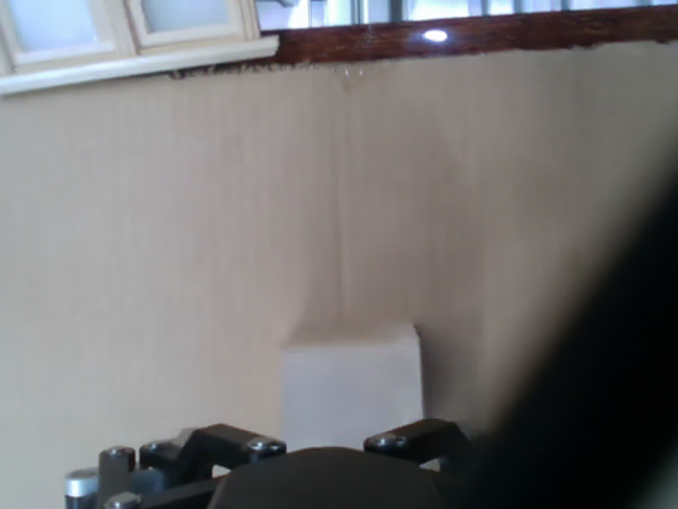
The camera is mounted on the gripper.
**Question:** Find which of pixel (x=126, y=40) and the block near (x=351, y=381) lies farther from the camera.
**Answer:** pixel (x=126, y=40)

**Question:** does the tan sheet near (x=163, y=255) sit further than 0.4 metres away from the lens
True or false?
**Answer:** False.

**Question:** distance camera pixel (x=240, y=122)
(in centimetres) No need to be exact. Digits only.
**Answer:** 32

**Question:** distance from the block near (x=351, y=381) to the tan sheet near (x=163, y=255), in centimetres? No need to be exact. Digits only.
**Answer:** 12

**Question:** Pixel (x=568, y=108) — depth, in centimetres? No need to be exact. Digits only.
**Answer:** 31

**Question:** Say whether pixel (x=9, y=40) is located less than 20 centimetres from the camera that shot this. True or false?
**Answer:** False.

